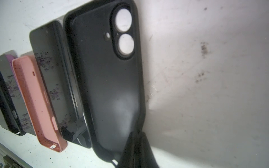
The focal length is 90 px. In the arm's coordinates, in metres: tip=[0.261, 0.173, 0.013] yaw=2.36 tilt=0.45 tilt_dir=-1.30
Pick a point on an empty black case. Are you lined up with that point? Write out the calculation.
Empty black case: at (107, 81)
Spot straight below the gripper: (136, 134)
Error right in the image ≈ -0.030 m
Error up in the image ≈ 0.050 m
Image right, in the arm's axes = (cos(yaw), sin(yaw)) = (cos(2.36), sin(2.36)) = (-0.710, 0.704)
Image up, in the arm's axes = (-sin(yaw), cos(yaw)) = (-0.704, -0.710)
Move = error right * image right + error up * image up = -0.030 * (-0.710, 0.704) + 0.050 * (-0.704, -0.710) = (-0.014, -0.057) m
Target = tip + move = (0.261, 0.173) + (-0.014, -0.057) = (0.247, 0.116) m
Length of the move = sqrt((-0.014)^2 + (-0.057)^2) = 0.059 m
Lined up (within 0.02 m)? 0.059 >= 0.02, so no
